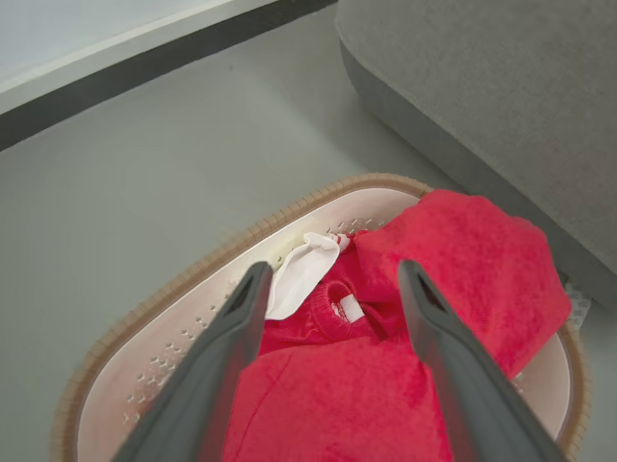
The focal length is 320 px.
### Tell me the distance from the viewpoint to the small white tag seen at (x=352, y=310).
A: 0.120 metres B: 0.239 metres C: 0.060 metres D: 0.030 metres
B: 0.239 metres

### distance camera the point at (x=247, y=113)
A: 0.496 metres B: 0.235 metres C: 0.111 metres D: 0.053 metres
A: 0.496 metres

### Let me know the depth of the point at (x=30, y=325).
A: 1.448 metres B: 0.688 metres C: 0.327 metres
C: 0.327 metres

